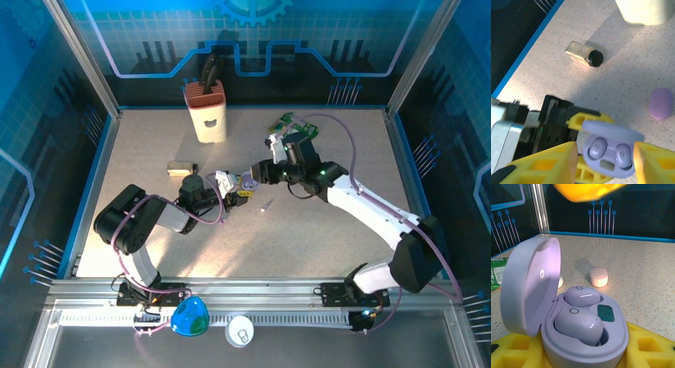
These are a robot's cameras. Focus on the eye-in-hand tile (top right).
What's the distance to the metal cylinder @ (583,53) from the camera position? The metal cylinder @ (583,53) sits about 14.9 in away.
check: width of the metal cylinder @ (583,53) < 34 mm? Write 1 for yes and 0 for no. 0
